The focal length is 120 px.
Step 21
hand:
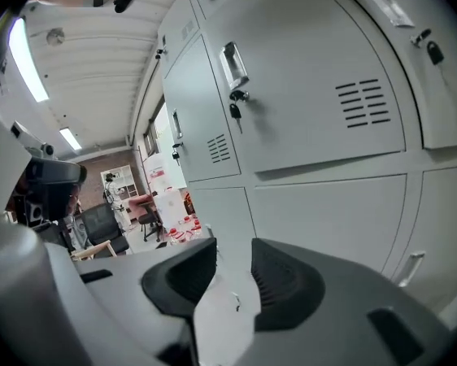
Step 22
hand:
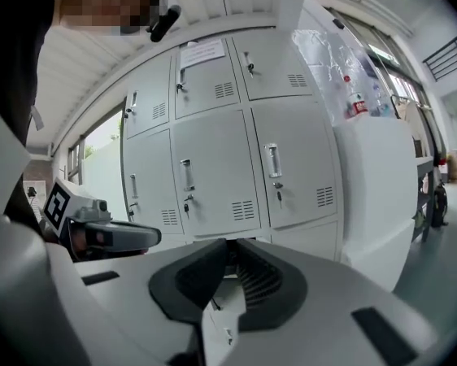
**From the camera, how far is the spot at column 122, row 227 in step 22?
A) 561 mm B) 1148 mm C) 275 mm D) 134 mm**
D

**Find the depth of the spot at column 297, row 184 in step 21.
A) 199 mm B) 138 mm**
A

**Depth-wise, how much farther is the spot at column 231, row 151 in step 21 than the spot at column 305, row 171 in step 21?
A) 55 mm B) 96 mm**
B

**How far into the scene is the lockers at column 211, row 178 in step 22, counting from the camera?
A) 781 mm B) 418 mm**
B

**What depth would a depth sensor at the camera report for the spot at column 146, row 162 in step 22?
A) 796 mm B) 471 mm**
B

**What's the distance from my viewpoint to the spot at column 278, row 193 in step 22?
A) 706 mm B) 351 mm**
B

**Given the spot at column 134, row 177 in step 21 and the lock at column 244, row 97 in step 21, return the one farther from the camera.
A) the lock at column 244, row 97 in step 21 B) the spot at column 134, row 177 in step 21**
B

